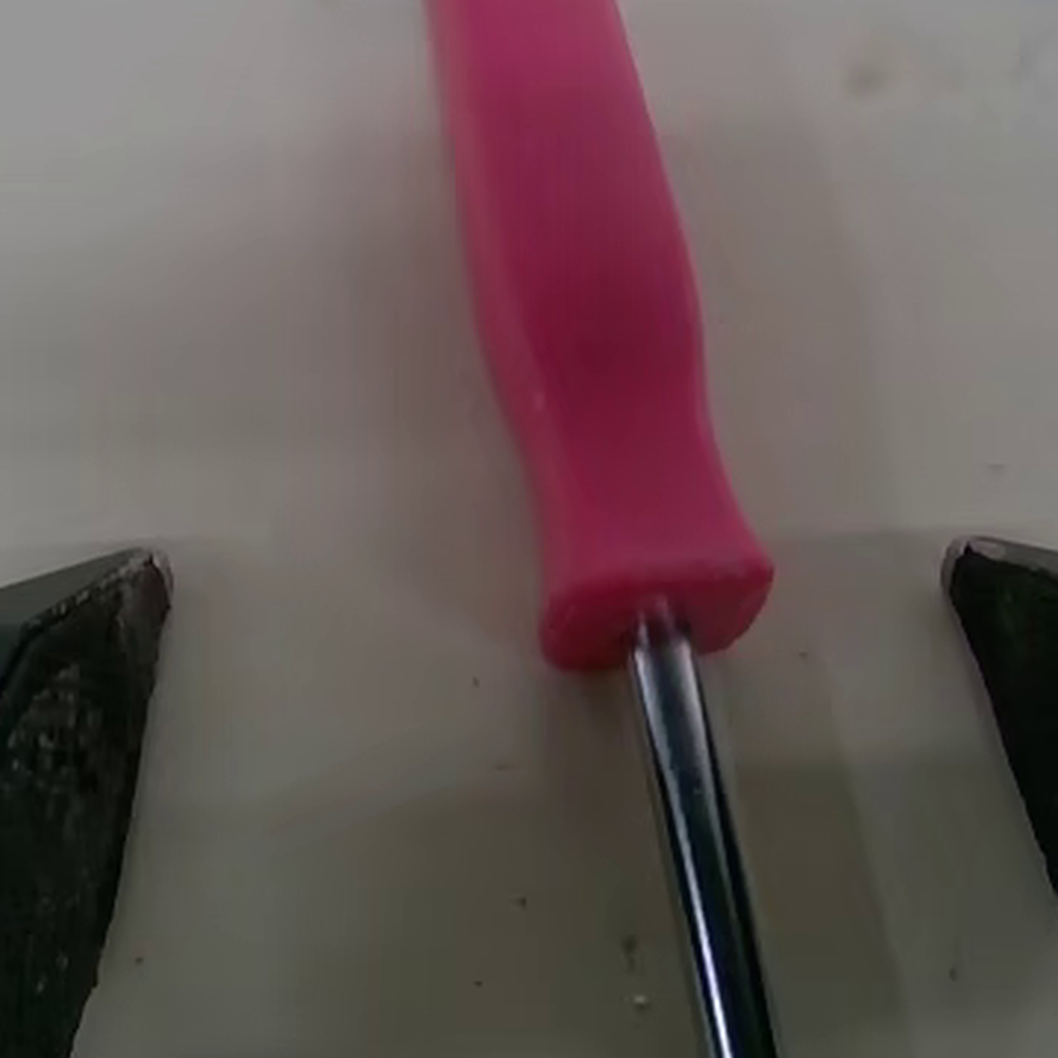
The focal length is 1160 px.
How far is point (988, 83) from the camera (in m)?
0.131
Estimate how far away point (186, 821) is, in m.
0.097
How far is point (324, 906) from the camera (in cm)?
9.5
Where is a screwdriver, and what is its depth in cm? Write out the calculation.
Position in the image: (592, 395)
Opposite edges: (543, 552), (739, 513)
Size in pixels = sqrt((739 - 543)^2 + (552 - 513)^2) = 200 px
Actual size: about 1.6 cm
Distance = focal length * actual size / size in pixels = 1160 * 1.6 / 200 = 9.3 cm
